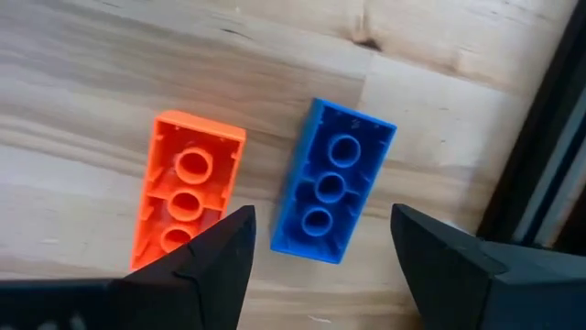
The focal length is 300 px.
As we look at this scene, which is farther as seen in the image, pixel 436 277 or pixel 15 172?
pixel 15 172

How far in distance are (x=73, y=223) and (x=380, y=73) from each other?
0.16 metres

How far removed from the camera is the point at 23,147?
0.12m

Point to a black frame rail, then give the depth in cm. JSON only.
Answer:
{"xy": [540, 184], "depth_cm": 13.9}

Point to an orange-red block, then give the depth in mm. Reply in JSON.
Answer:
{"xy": [188, 196], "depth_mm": 117}

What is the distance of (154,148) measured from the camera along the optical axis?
10.5 centimetres

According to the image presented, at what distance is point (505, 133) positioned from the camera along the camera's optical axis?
154 millimetres

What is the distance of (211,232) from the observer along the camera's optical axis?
0.272ft

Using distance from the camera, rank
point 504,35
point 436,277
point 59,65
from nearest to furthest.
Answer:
point 436,277 < point 59,65 < point 504,35

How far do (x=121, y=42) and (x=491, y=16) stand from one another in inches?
6.36

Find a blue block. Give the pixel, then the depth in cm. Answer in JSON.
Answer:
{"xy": [331, 180], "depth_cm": 12.6}

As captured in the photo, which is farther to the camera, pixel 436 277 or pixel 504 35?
pixel 504 35

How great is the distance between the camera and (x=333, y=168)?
0.12 metres

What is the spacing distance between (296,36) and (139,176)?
9.3 cm

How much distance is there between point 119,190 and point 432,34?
15.9cm

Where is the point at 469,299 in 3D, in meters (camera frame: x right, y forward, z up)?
(0.037, 0.064, -0.029)

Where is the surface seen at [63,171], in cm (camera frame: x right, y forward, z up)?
(-10.2, 12.8, -0.3)

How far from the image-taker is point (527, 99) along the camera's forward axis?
150 mm

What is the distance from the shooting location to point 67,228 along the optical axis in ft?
0.44

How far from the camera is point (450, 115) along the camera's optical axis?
0.15 m
